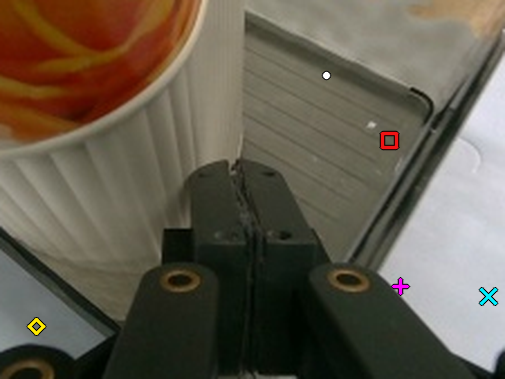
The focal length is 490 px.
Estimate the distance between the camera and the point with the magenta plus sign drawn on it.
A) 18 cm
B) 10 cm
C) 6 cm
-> A
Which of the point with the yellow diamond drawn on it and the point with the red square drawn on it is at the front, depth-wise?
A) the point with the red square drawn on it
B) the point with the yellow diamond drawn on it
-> B
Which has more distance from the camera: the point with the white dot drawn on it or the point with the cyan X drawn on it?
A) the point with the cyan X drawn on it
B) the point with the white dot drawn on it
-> B
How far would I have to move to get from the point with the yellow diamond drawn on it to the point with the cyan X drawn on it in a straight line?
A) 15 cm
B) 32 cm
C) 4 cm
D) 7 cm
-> A
